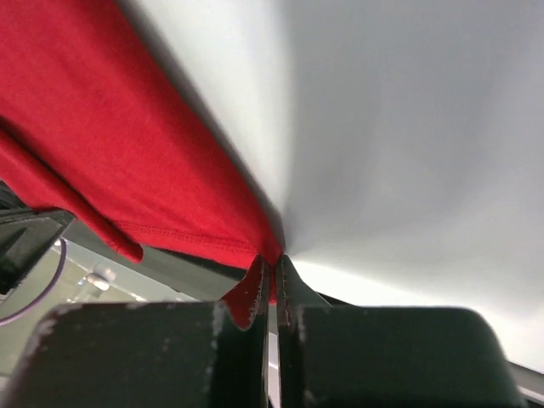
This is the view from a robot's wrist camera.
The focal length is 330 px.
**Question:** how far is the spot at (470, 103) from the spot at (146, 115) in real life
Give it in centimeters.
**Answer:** Estimated: 9.9 centimeters.

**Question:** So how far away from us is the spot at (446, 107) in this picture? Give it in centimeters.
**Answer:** Maybe 8.0 centimeters.

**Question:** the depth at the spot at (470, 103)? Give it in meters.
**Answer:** Estimated at 0.076 meters.

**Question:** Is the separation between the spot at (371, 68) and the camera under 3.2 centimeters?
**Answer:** No.

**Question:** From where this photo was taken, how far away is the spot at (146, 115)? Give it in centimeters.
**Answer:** 11.7 centimeters, roughly.

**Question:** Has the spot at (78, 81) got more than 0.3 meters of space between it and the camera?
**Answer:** No.

